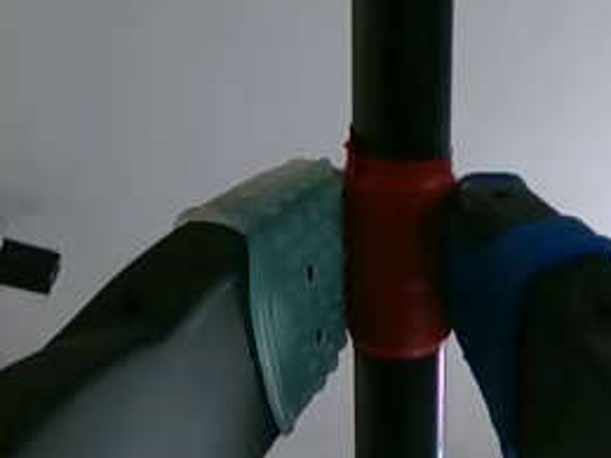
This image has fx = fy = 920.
- What's the depth to the spot at pixel <207, 31>? (in metres) Roughly is fine. Return JSON.
- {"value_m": 1.4}
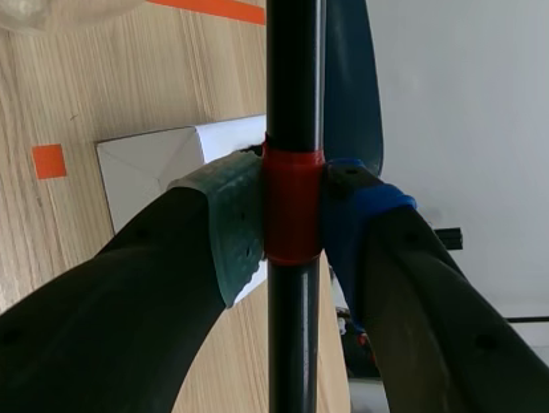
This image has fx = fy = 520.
- What's the depth to the spot at pixel <471, 125>? (in metres) Roughly is fine. Return JSON.
- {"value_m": 1.6}
